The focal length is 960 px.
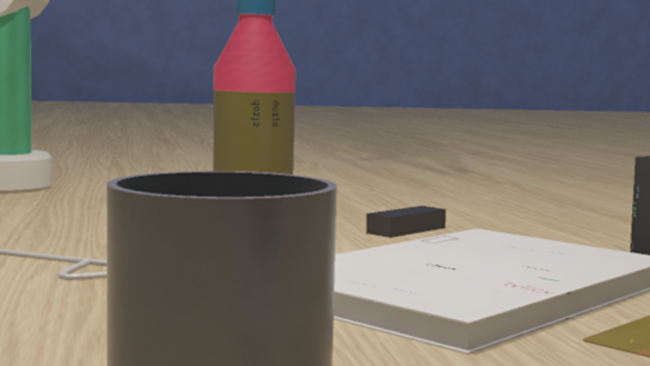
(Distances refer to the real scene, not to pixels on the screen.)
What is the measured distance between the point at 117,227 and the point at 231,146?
0.420 metres

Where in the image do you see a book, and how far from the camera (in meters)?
[483, 286], 0.495 meters

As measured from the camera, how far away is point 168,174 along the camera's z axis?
364mm

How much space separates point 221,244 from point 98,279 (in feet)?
0.932

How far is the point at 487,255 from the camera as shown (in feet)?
1.904

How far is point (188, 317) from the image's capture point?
303 mm

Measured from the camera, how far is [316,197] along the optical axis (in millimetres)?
314

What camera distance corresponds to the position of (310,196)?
31.2 centimetres

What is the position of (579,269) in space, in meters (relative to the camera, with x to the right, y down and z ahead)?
(0.146, 0.050, 0.542)

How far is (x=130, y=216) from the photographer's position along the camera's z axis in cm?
30.9

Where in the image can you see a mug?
(219, 310)

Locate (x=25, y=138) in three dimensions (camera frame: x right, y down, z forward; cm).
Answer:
(-28.9, -4.3, 94.0)

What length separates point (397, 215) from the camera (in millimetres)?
727

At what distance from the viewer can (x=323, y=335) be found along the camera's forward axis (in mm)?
326

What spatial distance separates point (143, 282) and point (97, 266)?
0.305 metres
